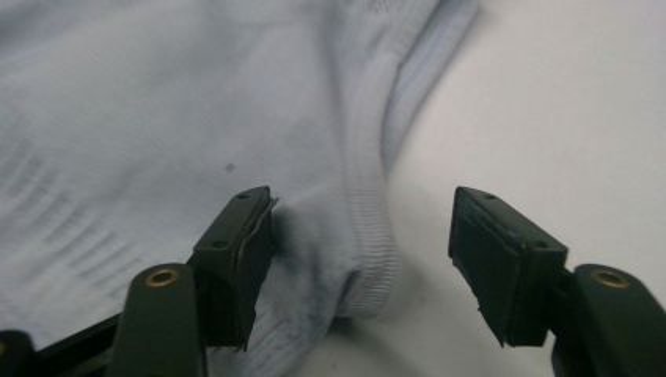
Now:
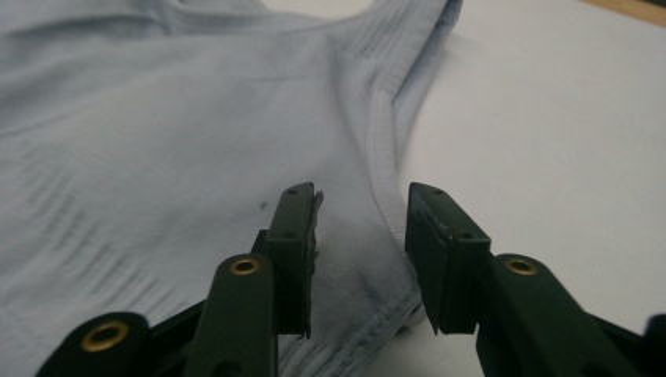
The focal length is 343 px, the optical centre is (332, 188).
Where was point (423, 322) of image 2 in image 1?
hidden
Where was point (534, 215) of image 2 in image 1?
[658, 169]
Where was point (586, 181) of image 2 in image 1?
out of view
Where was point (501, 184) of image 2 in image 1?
[616, 136]
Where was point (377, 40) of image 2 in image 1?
out of view
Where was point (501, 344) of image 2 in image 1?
on the gripper
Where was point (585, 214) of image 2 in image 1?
out of view
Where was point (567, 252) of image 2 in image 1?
out of view
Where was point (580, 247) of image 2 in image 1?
out of view
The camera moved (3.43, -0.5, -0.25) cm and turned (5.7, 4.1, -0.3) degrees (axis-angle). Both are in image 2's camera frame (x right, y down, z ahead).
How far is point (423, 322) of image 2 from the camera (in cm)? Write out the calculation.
Same point in image 1: hidden, so can't triangulate
Depth ≈ 10.6 cm
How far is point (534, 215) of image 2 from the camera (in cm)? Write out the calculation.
Same point in image 1: (658, 169)
Lens distortion: small
Without the rotation = (658, 169) rotated by (-5.7, -4.1, 0.3) degrees = (614, 205)
Disparity in x = 614 - 534 = 80 px
Pixels from centre = 614 - 332 = 282 px
Depth = (focal length · move right - pixels from centre · move ahead) / disparity = (343 · 3.43 - 282 · (-0.25)) / 80 = (1176.49 - (-70.5)) / 80 = 1246.99 / 80 = 15.6 cm
